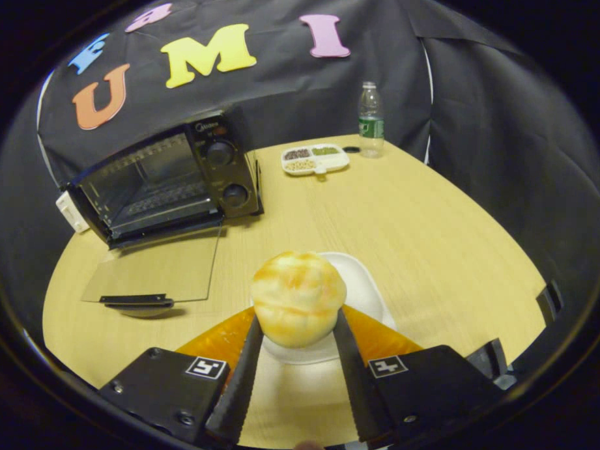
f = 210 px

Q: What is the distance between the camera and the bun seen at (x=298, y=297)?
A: 121 millimetres.
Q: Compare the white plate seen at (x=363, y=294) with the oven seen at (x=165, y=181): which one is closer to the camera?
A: The white plate.
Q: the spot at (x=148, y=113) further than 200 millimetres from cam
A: Yes.
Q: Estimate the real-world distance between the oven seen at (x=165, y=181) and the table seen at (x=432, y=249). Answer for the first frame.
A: 569 millimetres.
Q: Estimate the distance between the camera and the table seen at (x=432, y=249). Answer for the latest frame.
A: 251 millimetres.
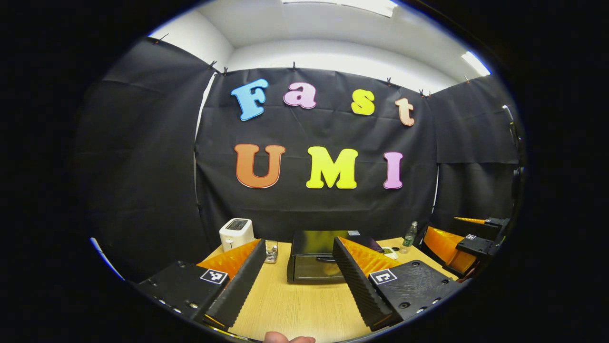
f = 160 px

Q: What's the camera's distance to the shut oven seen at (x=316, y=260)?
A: 396 millimetres.
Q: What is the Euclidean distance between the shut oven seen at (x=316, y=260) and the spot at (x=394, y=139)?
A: 938 millimetres.
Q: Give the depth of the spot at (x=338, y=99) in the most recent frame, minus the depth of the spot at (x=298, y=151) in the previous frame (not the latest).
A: 341 millimetres.
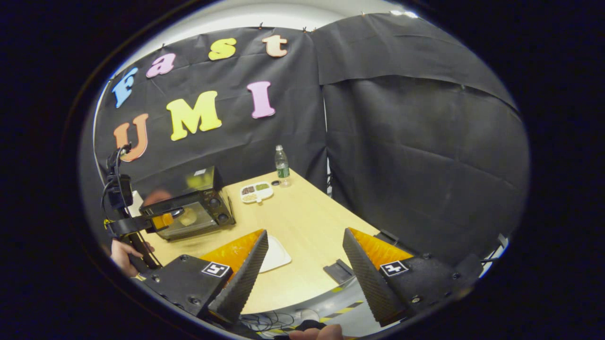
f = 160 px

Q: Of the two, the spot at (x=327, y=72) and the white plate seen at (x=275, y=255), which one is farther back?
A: The spot at (x=327, y=72).
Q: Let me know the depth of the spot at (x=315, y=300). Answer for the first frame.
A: 122 millimetres.
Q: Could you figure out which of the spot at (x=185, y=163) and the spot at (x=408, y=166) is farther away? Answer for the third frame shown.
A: The spot at (x=185, y=163).
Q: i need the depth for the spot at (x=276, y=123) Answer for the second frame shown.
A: 855 millimetres.
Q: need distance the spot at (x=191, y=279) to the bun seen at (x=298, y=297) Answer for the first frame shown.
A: 214 millimetres.
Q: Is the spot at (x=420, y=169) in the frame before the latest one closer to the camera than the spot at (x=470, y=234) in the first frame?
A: No.
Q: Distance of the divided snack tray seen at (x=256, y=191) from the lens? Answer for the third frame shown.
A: 686 millimetres.
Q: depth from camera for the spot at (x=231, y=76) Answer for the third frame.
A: 733 millimetres.
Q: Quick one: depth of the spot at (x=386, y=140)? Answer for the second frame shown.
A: 874 millimetres.
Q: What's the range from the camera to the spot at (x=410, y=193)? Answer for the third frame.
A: 657 millimetres.
